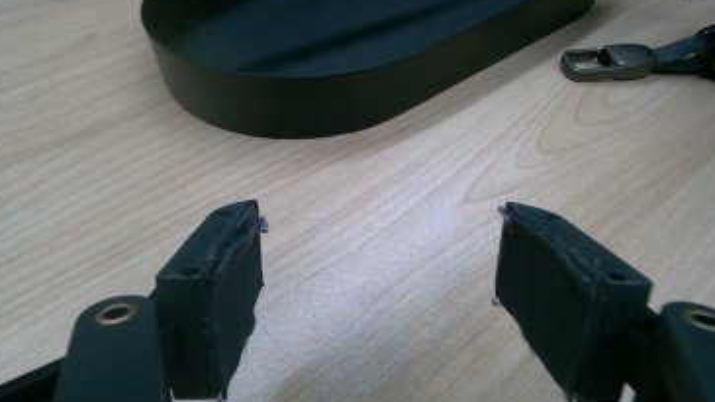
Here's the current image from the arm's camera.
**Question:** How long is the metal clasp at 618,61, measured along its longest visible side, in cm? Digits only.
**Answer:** 4.3

